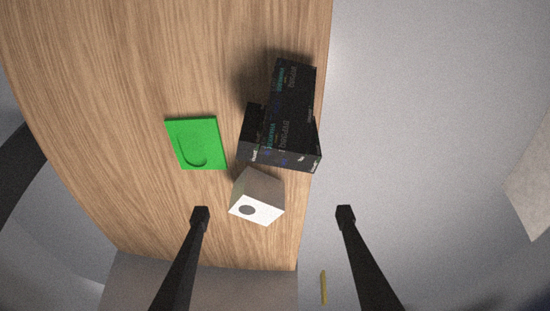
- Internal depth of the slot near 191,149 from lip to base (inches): 0.2
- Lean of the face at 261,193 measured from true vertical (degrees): 0
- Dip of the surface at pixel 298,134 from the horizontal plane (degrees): 58
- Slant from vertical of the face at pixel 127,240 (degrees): 90
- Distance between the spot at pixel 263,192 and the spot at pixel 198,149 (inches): 5.2
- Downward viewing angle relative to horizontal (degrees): 48
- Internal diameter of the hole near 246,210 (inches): 1.2
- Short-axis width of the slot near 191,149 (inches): 1.7
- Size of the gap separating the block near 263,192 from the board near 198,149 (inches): 1.1
